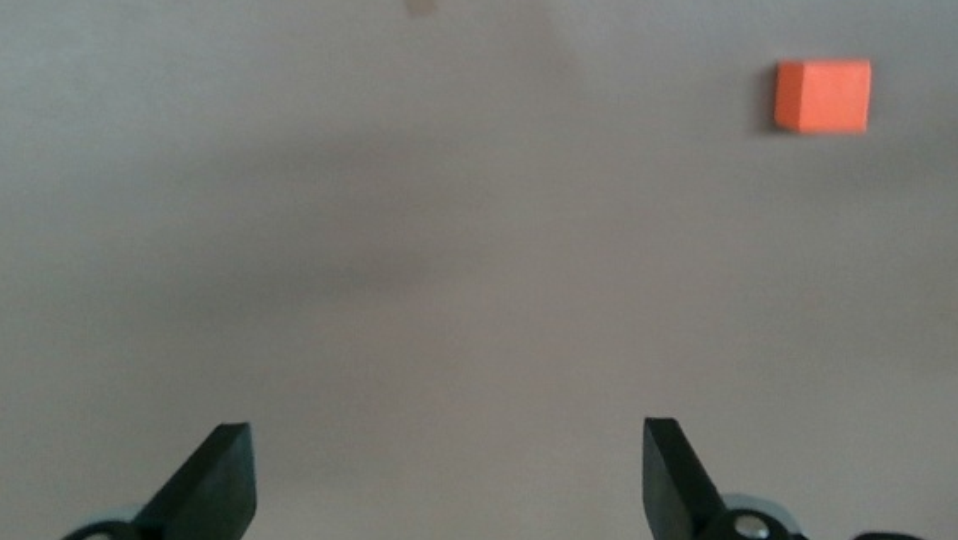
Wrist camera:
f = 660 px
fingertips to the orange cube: 414mm.
